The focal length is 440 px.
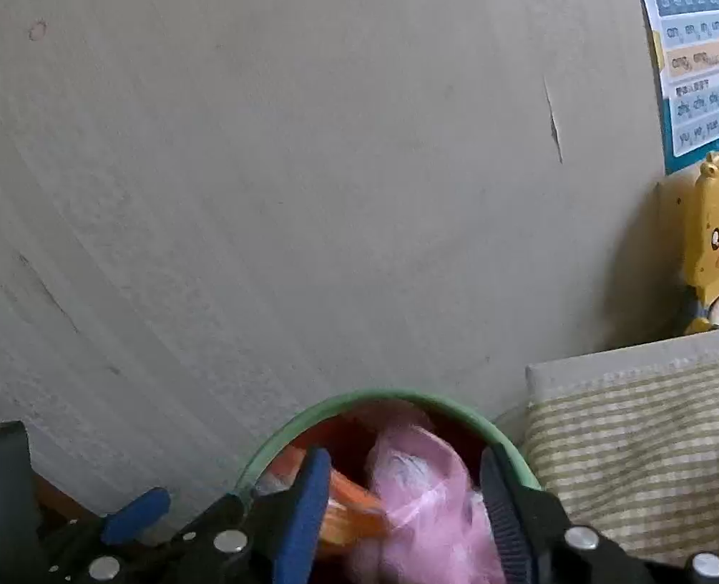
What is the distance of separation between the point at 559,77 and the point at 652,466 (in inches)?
16.64

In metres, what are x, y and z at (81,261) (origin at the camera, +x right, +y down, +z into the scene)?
(-0.301, -0.041, 0.407)

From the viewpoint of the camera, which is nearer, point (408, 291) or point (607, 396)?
point (607, 396)

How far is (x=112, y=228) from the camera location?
40.1cm

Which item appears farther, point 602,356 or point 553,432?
point 602,356

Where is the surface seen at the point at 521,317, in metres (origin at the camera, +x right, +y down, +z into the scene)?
(0.230, 0.033, 0.597)

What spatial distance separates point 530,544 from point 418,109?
1.398ft

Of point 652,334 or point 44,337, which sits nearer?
point 44,337

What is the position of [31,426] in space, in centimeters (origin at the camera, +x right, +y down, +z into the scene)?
(-47.9, 17.1, 48.0)

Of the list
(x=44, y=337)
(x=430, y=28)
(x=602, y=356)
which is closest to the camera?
(x=602, y=356)

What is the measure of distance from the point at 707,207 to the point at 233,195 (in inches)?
24.35

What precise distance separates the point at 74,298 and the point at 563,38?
2.034 ft

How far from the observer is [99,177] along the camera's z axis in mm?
373

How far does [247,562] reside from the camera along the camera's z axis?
0.225 ft

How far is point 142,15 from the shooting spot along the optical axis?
0.308 metres

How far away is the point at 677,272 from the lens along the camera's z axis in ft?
2.094

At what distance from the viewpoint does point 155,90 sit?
349 millimetres

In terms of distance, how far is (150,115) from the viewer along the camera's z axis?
0.360 meters

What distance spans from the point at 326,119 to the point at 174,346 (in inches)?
11.96

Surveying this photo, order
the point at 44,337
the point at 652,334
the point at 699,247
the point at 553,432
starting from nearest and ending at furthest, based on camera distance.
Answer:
the point at 553,432 < the point at 44,337 < the point at 699,247 < the point at 652,334

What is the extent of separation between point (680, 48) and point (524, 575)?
0.681 meters

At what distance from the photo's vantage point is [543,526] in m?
0.072

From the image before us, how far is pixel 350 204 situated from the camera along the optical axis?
0.458m
